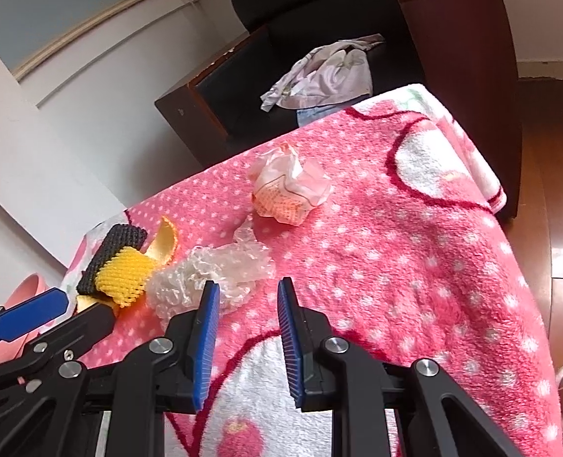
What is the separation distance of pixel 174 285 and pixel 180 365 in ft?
0.408

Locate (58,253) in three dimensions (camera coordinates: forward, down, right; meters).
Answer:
(0.717, 0.085, -0.651)

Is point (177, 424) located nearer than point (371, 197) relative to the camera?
Yes

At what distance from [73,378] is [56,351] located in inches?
2.33

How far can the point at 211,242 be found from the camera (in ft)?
0.883

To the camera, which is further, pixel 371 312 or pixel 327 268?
pixel 327 268

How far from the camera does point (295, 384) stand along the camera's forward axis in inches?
3.00

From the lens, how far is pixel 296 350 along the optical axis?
0.275 feet

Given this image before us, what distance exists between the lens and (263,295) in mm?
202

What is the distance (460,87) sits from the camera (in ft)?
1.377

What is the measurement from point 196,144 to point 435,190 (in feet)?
2.701

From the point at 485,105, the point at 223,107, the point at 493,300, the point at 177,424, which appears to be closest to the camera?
the point at 493,300

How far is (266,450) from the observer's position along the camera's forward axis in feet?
0.409

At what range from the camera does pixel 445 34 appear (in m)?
0.360

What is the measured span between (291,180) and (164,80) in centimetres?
127.0

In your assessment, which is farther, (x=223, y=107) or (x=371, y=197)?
(x=223, y=107)

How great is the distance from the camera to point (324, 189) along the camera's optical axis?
21.0cm

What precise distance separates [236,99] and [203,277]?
75.9 cm

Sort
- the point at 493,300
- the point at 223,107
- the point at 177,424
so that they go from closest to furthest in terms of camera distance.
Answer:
the point at 493,300
the point at 177,424
the point at 223,107

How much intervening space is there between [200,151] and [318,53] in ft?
1.524

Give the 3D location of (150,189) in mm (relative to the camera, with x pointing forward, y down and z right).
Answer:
(1187, -161, -551)

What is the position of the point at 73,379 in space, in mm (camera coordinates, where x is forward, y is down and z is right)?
(59, 41, -53)

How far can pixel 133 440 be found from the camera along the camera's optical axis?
45 mm
